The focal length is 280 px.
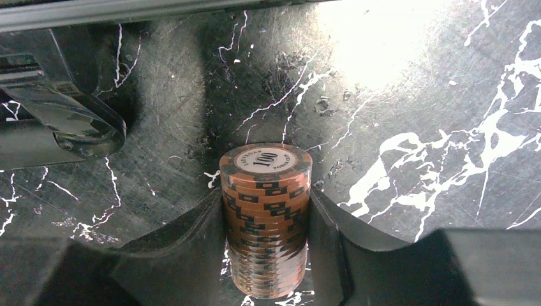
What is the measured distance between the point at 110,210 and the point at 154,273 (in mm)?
125

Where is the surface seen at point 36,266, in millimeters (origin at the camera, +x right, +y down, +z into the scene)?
(-27, 13, 31)

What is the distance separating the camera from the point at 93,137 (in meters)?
0.109

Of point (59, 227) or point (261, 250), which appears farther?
point (59, 227)

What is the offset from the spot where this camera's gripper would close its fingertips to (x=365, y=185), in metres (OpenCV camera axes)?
(0.054, -0.003, 0.004)

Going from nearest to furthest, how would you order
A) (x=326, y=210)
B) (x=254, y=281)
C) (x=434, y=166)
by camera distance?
1. (x=326, y=210)
2. (x=254, y=281)
3. (x=434, y=166)

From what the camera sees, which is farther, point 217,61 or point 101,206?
point 101,206

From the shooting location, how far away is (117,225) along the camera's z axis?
0.162 m

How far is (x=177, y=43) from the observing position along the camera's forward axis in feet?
0.387

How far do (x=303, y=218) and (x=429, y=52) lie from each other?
9.3 cm

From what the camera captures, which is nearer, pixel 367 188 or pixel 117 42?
pixel 117 42

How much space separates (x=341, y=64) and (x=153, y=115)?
9.1 cm

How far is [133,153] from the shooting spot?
0.141 m

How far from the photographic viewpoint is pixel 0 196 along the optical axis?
15.1 cm

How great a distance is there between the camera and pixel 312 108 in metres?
0.133

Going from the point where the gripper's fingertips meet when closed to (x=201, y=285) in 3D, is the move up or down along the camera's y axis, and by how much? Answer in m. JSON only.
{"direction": "down", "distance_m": 0.022}

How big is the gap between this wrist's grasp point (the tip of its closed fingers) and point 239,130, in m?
0.037

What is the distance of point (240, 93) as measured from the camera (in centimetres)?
12.9

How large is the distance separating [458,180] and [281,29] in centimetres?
12.6

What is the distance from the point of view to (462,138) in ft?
0.465

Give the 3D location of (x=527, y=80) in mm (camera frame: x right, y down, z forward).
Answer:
(121, -36, 129)

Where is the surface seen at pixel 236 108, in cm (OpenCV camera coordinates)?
(-1.6, -2.3, 13.2)

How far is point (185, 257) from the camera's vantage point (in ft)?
0.234

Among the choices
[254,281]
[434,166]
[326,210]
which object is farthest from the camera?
[434,166]

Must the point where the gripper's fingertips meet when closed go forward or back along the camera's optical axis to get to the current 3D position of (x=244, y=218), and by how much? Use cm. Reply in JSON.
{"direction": "back", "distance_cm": 3.6}

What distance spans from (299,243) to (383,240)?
5.4cm

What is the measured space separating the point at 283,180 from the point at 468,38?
103 millimetres
